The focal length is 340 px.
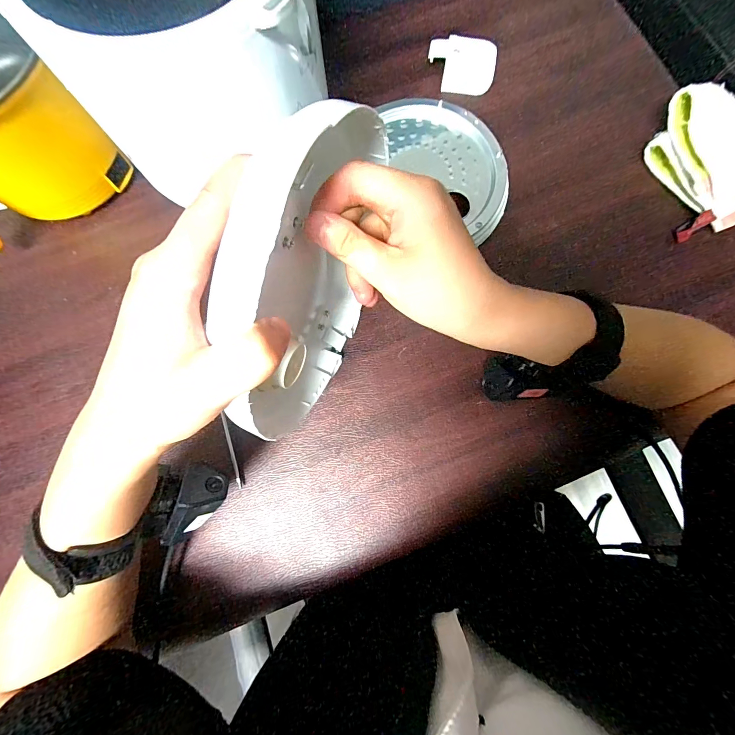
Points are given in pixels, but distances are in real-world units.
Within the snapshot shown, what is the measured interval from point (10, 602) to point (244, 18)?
0.38 meters

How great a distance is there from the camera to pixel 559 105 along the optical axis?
41.0cm

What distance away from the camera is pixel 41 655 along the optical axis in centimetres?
21.1

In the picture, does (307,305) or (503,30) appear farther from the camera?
(503,30)

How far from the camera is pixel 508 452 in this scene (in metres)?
0.33

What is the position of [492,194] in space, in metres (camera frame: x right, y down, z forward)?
(0.134, -0.186, 0.362)

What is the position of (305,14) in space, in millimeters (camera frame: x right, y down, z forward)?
(-45, -253, 241)

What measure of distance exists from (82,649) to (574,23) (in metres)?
0.82

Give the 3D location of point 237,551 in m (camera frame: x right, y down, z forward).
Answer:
(-0.119, 0.168, 0.309)

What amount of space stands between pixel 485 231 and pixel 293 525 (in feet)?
1.17

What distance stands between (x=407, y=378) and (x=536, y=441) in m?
0.14

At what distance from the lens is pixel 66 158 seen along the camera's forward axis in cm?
33.0

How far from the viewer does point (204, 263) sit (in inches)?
5.79

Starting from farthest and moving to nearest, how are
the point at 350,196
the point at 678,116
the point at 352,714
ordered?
the point at 678,116 > the point at 352,714 > the point at 350,196

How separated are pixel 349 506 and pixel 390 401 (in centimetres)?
10.6

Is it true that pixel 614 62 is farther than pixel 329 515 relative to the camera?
Yes

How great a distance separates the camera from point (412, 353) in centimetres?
34.3

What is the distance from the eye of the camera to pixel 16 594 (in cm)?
20.4

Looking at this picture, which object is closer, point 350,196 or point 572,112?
point 350,196

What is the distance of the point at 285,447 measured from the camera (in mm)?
327

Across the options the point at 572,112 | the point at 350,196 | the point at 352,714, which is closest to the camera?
the point at 350,196

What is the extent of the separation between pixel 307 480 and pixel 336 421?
61mm

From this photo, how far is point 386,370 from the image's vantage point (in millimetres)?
340
